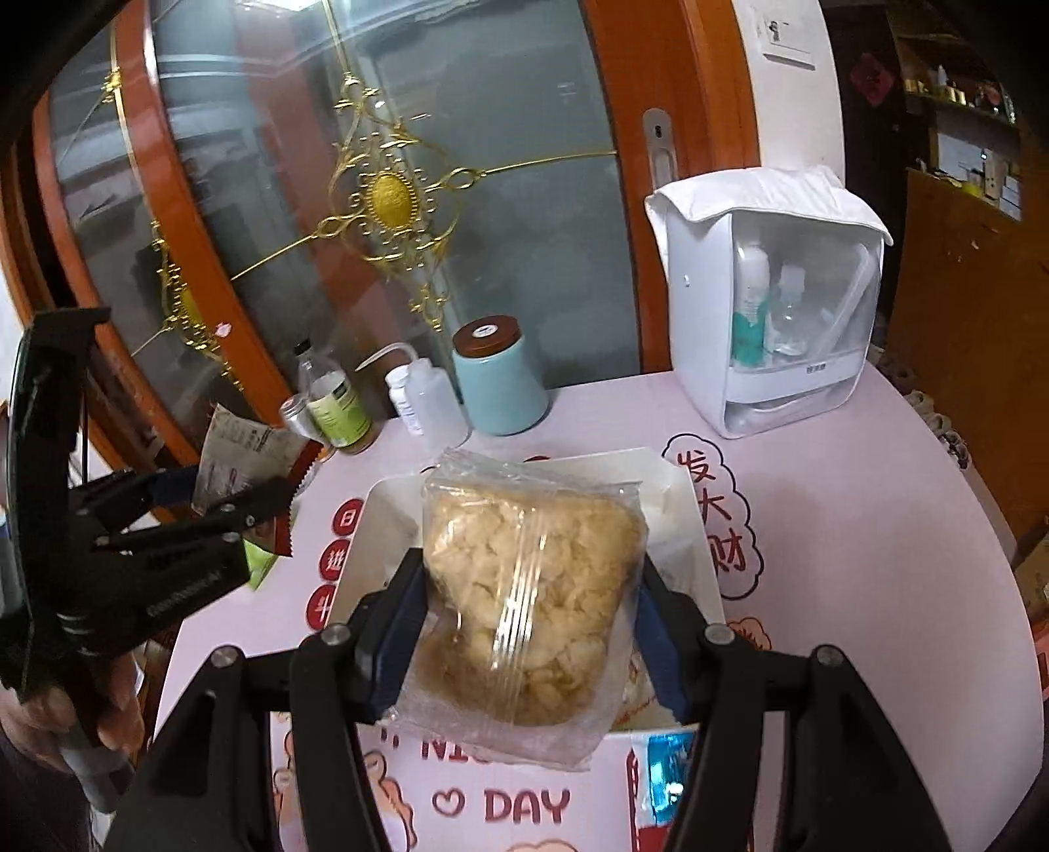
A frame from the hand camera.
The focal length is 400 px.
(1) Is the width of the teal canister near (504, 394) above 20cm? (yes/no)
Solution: No
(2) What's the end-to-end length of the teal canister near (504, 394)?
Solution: It measures roughly 16.0cm.
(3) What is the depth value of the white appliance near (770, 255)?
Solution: The camera is 31.7cm from the white appliance near (770, 255).
